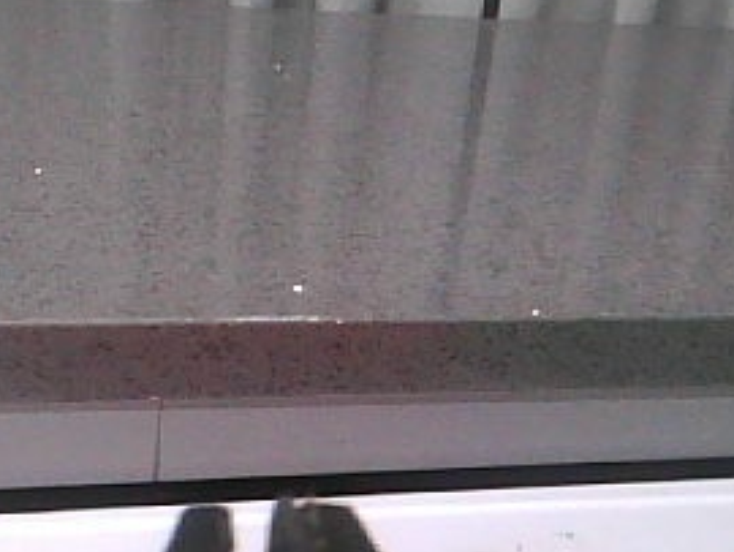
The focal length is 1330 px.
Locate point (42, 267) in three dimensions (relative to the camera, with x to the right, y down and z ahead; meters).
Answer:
(-0.152, -0.004, 0.614)

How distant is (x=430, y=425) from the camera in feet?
2.126

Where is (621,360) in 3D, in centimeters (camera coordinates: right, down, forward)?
(12.1, 4.0, 64.9)

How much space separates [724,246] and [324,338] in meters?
0.267

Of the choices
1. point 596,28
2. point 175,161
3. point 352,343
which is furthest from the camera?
point 596,28

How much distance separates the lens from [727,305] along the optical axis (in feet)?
2.189

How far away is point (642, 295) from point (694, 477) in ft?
0.348

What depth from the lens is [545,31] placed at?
49.29 inches

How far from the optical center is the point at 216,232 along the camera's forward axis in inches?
26.82

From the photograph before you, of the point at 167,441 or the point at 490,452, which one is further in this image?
the point at 490,452

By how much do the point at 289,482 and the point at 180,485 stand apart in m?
0.053

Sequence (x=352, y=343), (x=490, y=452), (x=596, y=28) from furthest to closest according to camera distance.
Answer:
1. (x=596, y=28)
2. (x=490, y=452)
3. (x=352, y=343)

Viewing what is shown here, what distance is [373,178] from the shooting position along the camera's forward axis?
0.796 meters

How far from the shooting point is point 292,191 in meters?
0.753

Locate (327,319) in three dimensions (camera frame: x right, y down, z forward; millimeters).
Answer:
(-18, 20, 599)

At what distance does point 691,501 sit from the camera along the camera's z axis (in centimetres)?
68.1

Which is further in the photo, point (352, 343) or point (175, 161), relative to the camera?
point (175, 161)

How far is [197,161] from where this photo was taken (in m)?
0.784

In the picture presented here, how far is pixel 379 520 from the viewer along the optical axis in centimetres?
63.1

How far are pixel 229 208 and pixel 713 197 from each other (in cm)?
30.5

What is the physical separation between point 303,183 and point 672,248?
0.208 metres

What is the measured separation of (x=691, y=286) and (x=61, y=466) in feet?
1.065
